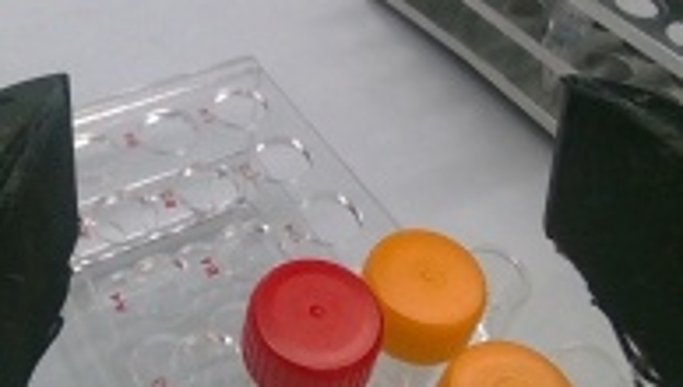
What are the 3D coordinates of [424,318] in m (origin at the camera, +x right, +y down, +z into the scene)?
(0.013, 0.020, 0.127)

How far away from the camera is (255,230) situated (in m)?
0.20

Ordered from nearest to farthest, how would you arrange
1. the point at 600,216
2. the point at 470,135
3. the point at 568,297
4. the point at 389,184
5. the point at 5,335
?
the point at 5,335, the point at 600,216, the point at 568,297, the point at 389,184, the point at 470,135

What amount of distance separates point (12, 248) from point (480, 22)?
315 mm

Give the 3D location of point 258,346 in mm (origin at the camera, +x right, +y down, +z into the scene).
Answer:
(-12, 22, 114)

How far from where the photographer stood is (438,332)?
128 mm

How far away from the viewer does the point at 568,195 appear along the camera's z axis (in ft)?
0.36

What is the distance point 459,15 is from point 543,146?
0.242 feet

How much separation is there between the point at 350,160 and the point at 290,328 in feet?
0.69

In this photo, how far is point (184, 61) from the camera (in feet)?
1.14

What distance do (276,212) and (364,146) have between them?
0.13m

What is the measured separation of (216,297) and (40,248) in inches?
3.94

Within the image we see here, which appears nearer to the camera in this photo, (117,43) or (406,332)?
(406,332)

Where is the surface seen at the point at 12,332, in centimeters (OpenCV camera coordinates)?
(-3.4, 1.5, 7.8)

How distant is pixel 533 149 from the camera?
342 millimetres

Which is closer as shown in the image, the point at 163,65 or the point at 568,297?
the point at 568,297

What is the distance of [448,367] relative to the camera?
123 mm

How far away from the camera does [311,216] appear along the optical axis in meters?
0.21

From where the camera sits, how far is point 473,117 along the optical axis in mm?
350

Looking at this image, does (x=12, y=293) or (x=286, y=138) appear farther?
(x=286, y=138)

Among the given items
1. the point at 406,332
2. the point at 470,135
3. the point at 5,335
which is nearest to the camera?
the point at 5,335

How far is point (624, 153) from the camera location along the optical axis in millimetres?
95

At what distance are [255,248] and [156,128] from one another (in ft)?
0.17
